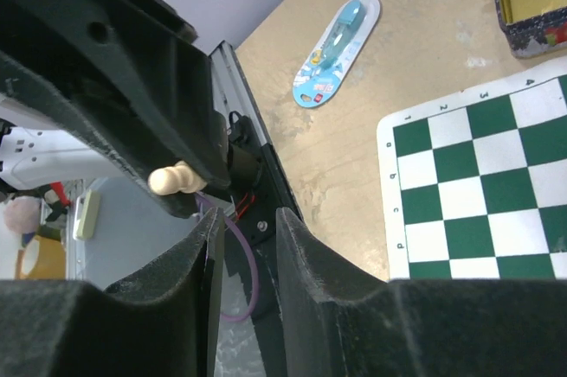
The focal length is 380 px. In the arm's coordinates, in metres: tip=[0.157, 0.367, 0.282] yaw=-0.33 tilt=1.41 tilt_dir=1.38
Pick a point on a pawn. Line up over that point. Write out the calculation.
Pawn: pixel (175, 179)
Going straight down, the gripper lands at: (455, 291)
Error right in the image ~ -0.024 m
Error up in the image ~ 0.016 m
Image right, in the arm's axes = (cos(yaw), sin(yaw)) = (cos(-0.33), sin(-0.33)) = (0.946, -0.324)
Image up, in the arm's axes = (-sin(yaw), cos(yaw)) = (0.324, 0.946)
Move = error right * image right + error up * image up = -0.024 * (0.946, -0.324) + 0.016 * (0.324, 0.946) = (-0.018, 0.023) m
Target = tip + move = (0.157, 0.367) + (-0.018, 0.023) = (0.139, 0.390) m
Distance to move = sqrt((-0.018)**2 + 0.023**2) = 0.029 m
Lined up already (within 0.02 m)? 0.029 >= 0.02, so no
